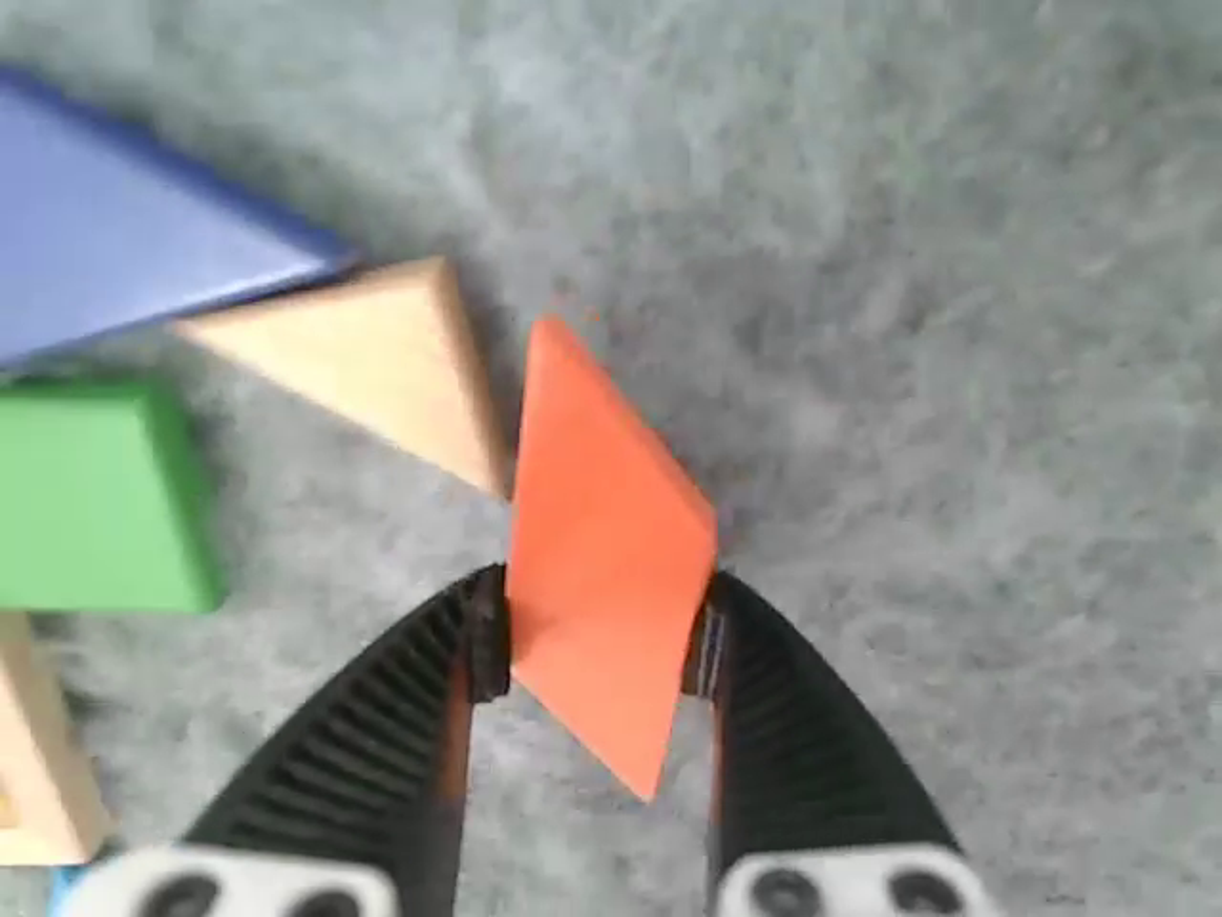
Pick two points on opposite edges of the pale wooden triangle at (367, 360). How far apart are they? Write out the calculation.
True size: about 2.4 cm
Endpoints: (339, 416), (419, 260)
Size in the image = sqrt((419 - 339)^2 + (416 - 260)^2) = 175 px
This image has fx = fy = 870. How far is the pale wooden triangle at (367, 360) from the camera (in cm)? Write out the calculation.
Depth = focal length * true size / size in the image = 870 * 2.4 / 175 = 11.9 cm
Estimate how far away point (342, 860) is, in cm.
7.7
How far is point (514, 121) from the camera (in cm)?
10.6
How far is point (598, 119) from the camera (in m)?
0.105
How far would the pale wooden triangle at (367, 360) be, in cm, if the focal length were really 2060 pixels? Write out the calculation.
Depth = focal length * true size / size in the image = 2060 * 2.4 / 175 = 28.3 cm
